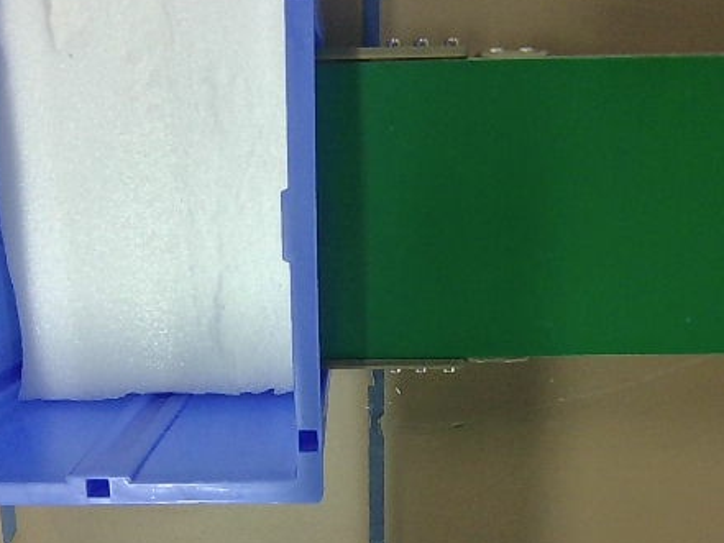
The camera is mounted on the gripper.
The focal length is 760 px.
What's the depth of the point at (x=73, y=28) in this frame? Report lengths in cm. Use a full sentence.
The point at (x=73, y=28) sits 40.7 cm from the camera.
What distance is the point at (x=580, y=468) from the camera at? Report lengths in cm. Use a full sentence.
The camera is separated from the point at (x=580, y=468) by 48.2 cm.
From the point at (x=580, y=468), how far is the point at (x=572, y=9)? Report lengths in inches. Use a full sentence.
A straight line from the point at (x=580, y=468) to the point at (x=572, y=9) would be 10.9 in long.
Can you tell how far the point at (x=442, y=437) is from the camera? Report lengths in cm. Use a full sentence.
Looking through the camera, the point at (x=442, y=437) is about 47.8 cm away.
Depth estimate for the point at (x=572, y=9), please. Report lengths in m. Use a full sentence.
Relative to the camera, the point at (x=572, y=9) sits at a depth of 0.445 m.
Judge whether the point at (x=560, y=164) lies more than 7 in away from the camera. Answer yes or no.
Yes.
